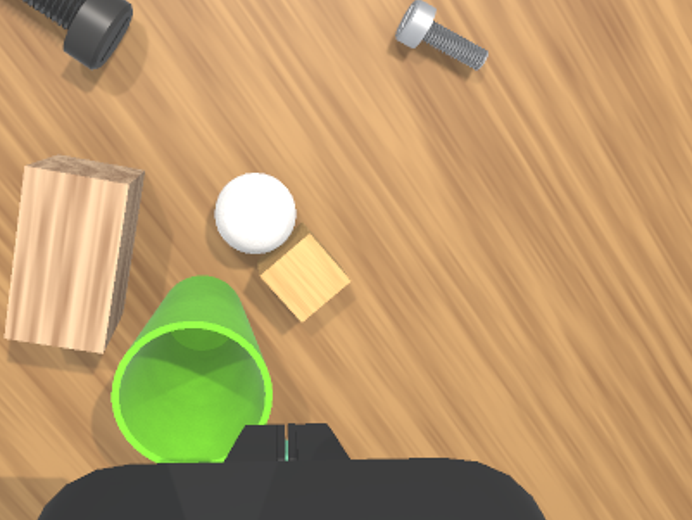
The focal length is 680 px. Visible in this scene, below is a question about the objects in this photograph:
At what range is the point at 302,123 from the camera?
36.9cm

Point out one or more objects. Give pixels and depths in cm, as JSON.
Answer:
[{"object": "ball", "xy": [256, 213], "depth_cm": 33.3}, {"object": "cup", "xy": [192, 377], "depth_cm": 35.4}, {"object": "bolt", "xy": [437, 35], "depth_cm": 35.4}, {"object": "block", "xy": [302, 273], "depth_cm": 35.3}]

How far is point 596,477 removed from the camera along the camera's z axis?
1.486 ft

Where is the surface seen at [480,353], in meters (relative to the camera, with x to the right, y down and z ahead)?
(0.080, 0.056, 0.419)

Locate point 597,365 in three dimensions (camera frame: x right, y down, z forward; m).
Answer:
(0.153, 0.064, 0.434)

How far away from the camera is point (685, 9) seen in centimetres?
39.1

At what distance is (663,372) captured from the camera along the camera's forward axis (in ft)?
1.453

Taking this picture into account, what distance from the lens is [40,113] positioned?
1.127 ft

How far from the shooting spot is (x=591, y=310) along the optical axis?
42.5cm

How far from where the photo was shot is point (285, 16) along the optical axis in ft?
1.163

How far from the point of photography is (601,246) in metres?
0.416
